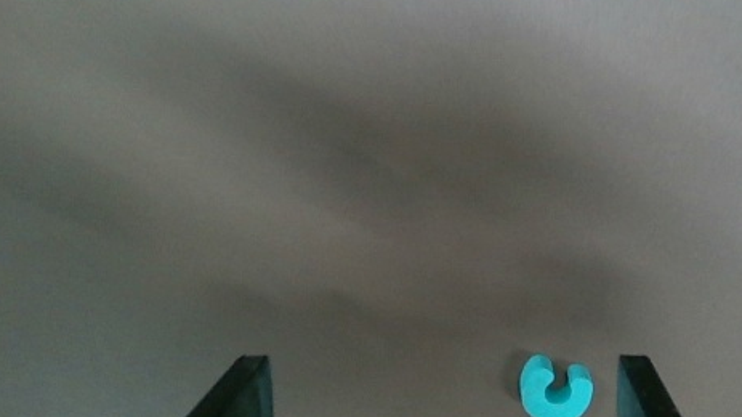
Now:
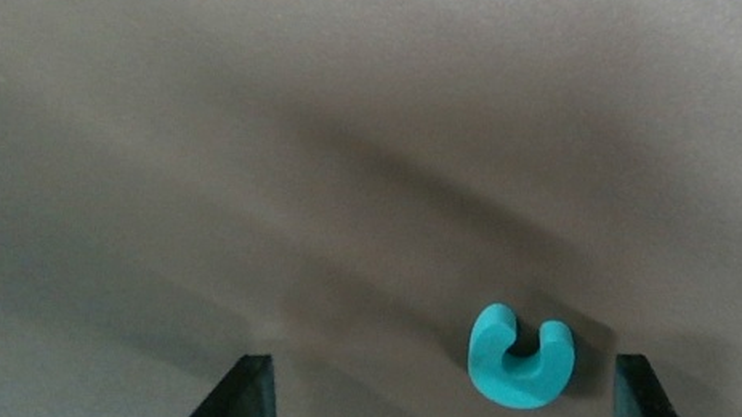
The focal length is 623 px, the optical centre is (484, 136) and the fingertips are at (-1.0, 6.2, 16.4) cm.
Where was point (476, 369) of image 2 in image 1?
[527, 399]
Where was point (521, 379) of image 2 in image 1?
[561, 405]
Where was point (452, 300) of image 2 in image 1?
[500, 336]
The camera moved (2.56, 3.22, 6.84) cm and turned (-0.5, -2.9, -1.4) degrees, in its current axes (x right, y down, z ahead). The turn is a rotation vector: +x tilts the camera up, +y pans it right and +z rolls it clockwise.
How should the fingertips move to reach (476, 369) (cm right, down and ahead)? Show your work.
In image 1: (527, 399)
Lens distortion: small
Without the rotation = (527, 399) rotated by (0.5, 2.9, 1.4) degrees = (552, 395)
Parallax in x = 552 - 476 = 76 px
Pixels from centre = 552 - 484 = 68 px
Depth = (focal length * move right - pixels from centre * move ahead) / parallax = (623 * 2.56 - 68 * 6.84) / 76 = (1594.88 - 465.12) / 76 = 1129.76 / 76 = 14.9 cm
Right of the camera = (x - centre x) * depth / focal length = (476 - 484) * 14.9 / 623 = -0.2 cm
Down from the camera = (y - centre y) * depth / focal length = (369 - 136) * 14.9 / 623 = 5.6 cm
Offset = (right, down, depth) - fingertips = (-0.2, 5.6, 14.9) - (-1.0, 6.2, 16.4) = (0.8, -0.6, -1.5) cm
Between the fingers? yes
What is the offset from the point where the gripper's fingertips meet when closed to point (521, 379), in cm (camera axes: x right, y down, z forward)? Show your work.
In image 1: (561, 405)
Lens distortion: small
Without the rotation = (561, 405) rotated by (0.5, 2.9, 1.4) degrees = (586, 403)
Parallax in x = 586 - 521 = 65 px
Pixels from centre = 586 - 484 = 102 px
Depth = (focal length * move right - pixels from centre * move ahead) / parallax = (623 * 2.56 - 102 * 6.84) / 65 = (1594.88 - 697.68) / 65 = 897.2 / 65 = 13.8 cm
Right of the camera = (x - centre x) * depth / focal length = (521 - 484) * 13.8 / 623 = 0.8 cm
Down from the camera = (y - centre y) * depth / focal length = (379 - 136) * 13.8 / 623 = 5.4 cm
Offset = (right, down, depth) - fingertips = (0.8, 5.4, 13.8) - (-1.0, 6.2, 16.4) = (1.8, -0.8, -2.6) cm
Between the fingers? maybe
